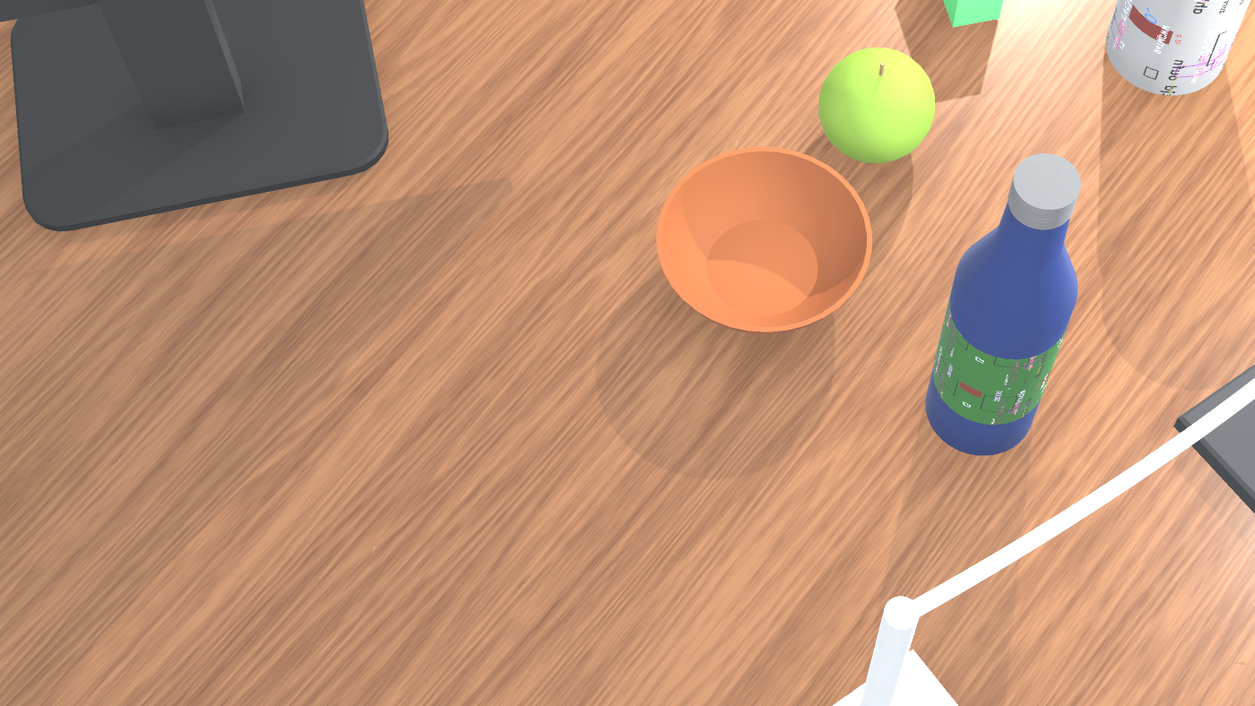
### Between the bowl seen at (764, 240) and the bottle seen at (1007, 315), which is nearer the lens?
the bottle

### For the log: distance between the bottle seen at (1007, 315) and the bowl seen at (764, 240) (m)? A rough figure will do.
roughly 0.22 metres

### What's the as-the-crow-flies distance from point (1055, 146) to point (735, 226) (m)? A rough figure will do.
roughly 0.20 metres

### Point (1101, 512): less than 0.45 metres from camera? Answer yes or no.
no

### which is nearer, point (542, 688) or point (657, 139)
point (542, 688)

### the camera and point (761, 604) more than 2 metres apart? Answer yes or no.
no

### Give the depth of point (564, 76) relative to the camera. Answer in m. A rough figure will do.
roughly 1.17 metres

